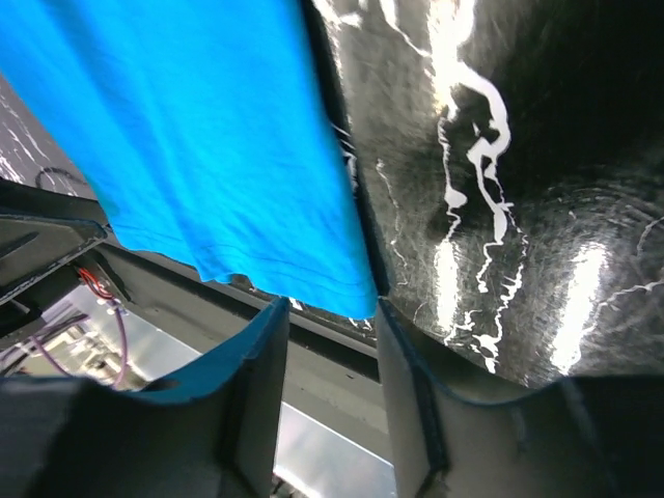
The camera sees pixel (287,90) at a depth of 13.2 centimeters.
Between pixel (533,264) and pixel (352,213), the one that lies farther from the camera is pixel (352,213).
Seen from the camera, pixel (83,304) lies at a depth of 73.3 centimeters.
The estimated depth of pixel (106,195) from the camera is 27.1 centimeters.
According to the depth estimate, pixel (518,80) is 9.5 centimeters from the camera.
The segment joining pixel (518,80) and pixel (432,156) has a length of 3.3 centimeters.
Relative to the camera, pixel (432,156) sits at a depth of 12.2 centimeters.
